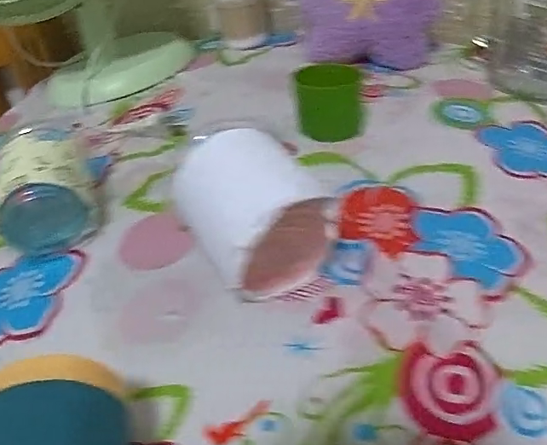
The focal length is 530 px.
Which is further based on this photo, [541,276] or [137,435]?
[541,276]

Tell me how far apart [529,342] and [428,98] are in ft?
0.883

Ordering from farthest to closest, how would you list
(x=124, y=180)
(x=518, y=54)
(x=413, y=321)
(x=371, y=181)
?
(x=518, y=54) → (x=124, y=180) → (x=371, y=181) → (x=413, y=321)

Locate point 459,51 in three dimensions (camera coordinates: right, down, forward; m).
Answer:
(0.198, -0.198, 0.534)

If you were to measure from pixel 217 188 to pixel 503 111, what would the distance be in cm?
29.0

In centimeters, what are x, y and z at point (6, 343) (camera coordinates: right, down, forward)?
(-15.5, 6.2, 27.0)

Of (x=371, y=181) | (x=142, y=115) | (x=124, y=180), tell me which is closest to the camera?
(x=371, y=181)

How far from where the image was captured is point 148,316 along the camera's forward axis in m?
0.271

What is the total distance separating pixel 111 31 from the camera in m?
0.543

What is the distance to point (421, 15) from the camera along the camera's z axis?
0.469m

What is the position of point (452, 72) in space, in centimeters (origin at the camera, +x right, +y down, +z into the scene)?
(17.3, -15.8, 48.8)

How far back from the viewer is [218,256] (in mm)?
252

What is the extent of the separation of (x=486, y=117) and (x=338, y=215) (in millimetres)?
188

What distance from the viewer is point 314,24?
1.633 ft

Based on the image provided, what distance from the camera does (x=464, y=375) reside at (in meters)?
0.221

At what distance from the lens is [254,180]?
9.78 inches

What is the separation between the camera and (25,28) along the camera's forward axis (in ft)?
2.002

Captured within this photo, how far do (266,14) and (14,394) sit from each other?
517mm

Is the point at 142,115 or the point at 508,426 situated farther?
the point at 142,115

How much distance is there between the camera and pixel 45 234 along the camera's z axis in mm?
317

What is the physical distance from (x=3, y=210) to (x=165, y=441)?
6.92 inches

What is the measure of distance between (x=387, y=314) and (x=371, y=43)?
0.323 meters
